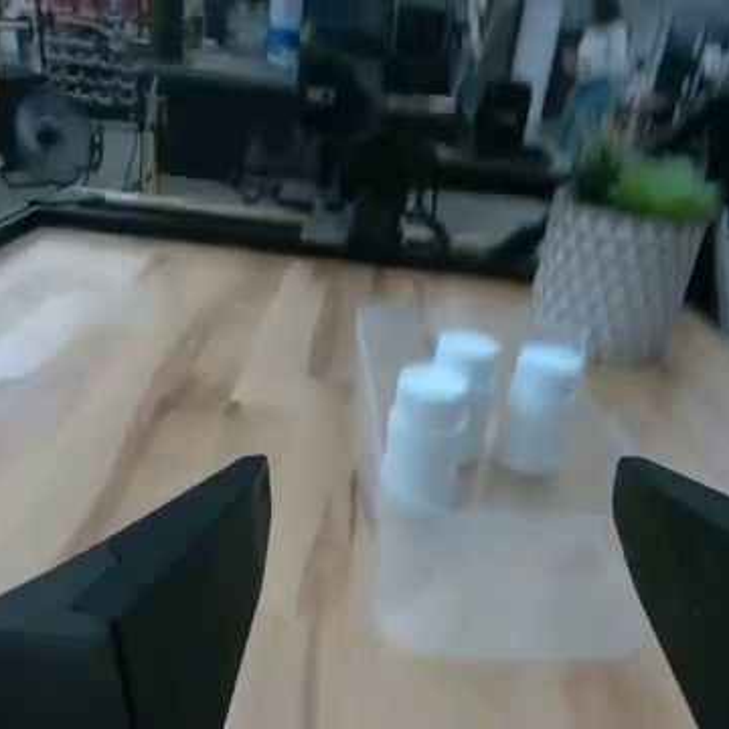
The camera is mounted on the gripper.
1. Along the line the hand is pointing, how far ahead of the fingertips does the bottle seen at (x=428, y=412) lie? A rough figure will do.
Measured along the approach axis, the fingertips are short of the bottle seen at (x=428, y=412) by 0.21 metres.
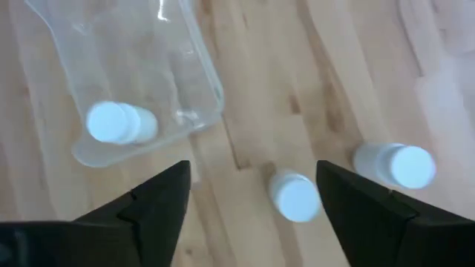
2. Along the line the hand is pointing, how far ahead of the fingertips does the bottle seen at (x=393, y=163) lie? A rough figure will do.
Measured along the approach axis, the fingertips are short of the bottle seen at (x=393, y=163) by 0.08 metres.
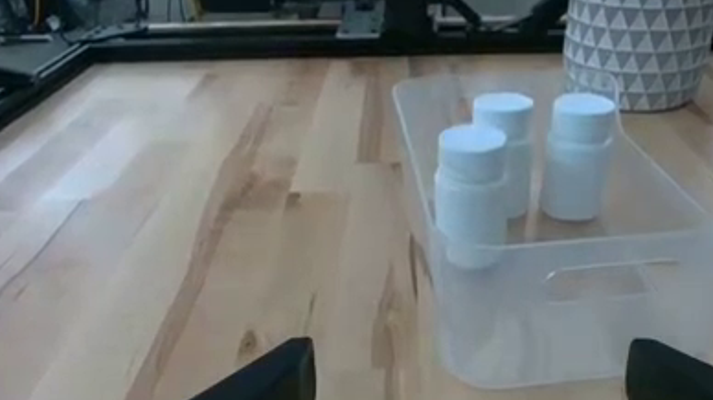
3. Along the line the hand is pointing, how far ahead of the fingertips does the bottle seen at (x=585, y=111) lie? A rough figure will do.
Measured along the approach axis, the fingertips are short of the bottle seen at (x=585, y=111) by 0.27 metres.
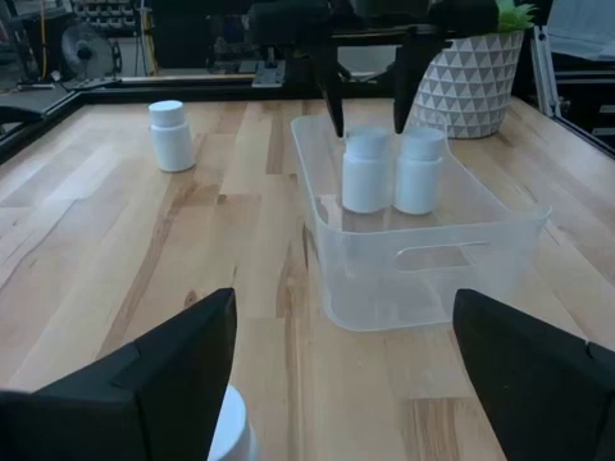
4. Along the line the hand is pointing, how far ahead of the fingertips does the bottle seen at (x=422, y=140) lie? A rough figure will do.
Measured along the approach axis, the fingertips are short of the bottle seen at (x=422, y=140) by 0.26 metres.
